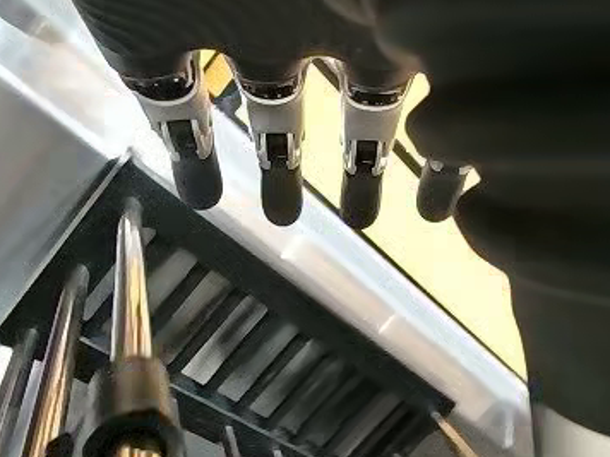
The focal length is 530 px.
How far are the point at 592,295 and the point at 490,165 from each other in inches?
0.67

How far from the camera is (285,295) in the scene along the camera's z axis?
277mm

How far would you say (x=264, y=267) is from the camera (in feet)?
0.881

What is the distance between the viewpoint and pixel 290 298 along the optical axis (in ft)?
0.914

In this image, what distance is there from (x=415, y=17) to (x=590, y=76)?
0.017m

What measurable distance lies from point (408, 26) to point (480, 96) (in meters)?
0.010

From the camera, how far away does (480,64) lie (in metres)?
0.054

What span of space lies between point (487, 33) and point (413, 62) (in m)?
0.011

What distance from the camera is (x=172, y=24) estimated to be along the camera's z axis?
8.4 centimetres

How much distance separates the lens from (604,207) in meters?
0.052

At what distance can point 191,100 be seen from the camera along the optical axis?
5.53 inches

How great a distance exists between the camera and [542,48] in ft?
0.164

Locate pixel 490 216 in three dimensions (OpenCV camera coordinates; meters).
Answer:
(0.021, -0.001, 0.062)

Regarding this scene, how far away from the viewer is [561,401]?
0.065 meters

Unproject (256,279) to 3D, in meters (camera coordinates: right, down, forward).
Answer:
(-0.025, 0.026, 0.269)

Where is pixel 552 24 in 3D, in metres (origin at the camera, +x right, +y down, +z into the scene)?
(0.021, -0.017, 0.048)

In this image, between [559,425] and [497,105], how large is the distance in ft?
0.140
